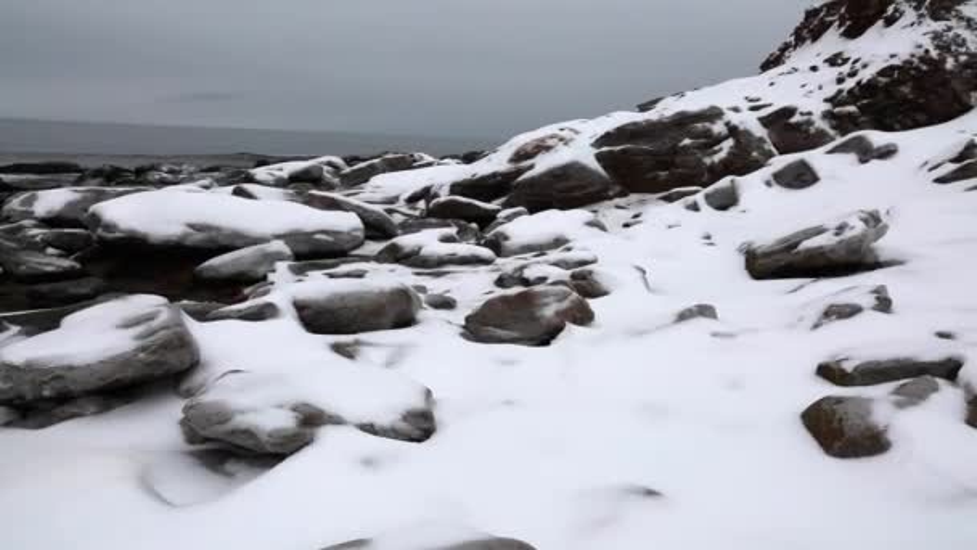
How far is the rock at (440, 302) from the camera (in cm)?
728.1
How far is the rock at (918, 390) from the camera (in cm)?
369.3
